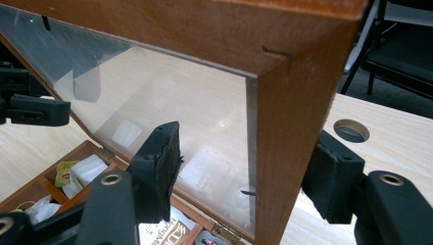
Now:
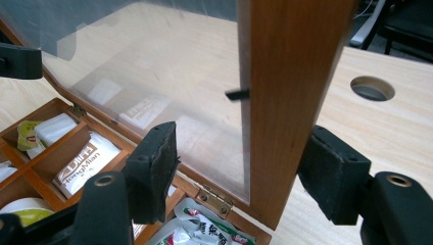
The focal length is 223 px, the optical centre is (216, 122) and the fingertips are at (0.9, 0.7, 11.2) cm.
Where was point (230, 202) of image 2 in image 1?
[239, 235]
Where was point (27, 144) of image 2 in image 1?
[61, 181]
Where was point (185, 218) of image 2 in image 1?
out of view
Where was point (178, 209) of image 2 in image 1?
[197, 240]
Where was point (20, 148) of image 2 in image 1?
[57, 185]
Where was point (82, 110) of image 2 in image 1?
[110, 153]
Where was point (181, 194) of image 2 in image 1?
[200, 228]
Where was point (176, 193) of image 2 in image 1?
[196, 227]
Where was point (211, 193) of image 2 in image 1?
[224, 227]
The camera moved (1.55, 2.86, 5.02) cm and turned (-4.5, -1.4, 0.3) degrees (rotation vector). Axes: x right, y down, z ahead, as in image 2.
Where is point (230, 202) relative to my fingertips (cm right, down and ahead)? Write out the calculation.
Same point in image 1: (239, 235)
Lens distortion: small, but there's too little parallax to triangulate reliably
Estimated depth ≈ 15.0 cm
Right of the camera = (x − centre x) × depth / focal length = (230 − 216) × 15.0 / 223 = 0.9 cm
Down from the camera = (y − centre y) × depth / focal length = (202 − 122) × 15.0 / 223 = 5.4 cm
Offset = (right, down, depth) − fingertips = (0.9, 5.4, 15.0) − (0.9, 0.7, 11.2) = (0.0, 4.7, 3.8) cm
If I closed now, would that point be between the fingertips? no
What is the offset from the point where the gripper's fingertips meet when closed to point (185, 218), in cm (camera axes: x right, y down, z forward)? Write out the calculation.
Same point in image 1: out of view, so can't triangulate
Estimated depth ≈ 15.2 cm
Right of the camera = (x − centre x) × depth / focal length = (185 − 216) × 15.2 / 223 = -2.1 cm
Down from the camera = (y − centre y) × depth / focal length = (218 − 122) × 15.2 / 223 = 6.5 cm
Offset = (right, down, depth) − fingertips = (-2.1, 6.5, 15.2) − (0.9, 0.7, 11.2) = (-3.0, 5.8, 4.0) cm
If I closed now, would that point be between the fingertips? no
